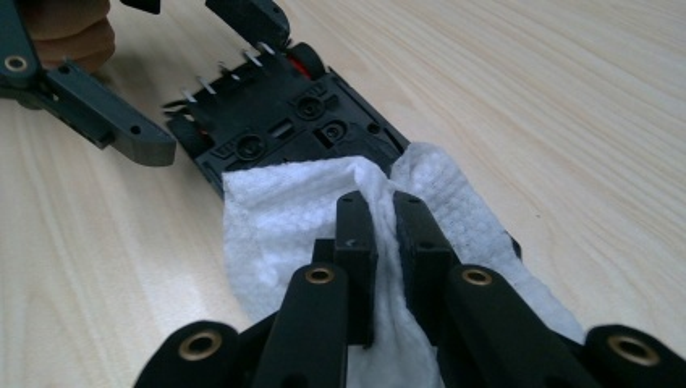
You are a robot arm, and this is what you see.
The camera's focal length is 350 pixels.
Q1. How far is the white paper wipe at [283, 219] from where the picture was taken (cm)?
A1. Estimated at 9.1 centimeters.

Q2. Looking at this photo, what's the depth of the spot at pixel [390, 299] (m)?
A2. Maybe 0.081 meters.

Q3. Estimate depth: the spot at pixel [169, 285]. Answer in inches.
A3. 5.5 inches or so.

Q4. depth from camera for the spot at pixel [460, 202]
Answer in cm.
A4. Roughly 9.9 centimeters from the viewpoint.

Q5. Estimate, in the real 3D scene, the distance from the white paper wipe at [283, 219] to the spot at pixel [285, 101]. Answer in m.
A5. roughly 0.071 meters

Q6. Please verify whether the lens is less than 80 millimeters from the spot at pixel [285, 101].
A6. Nope.

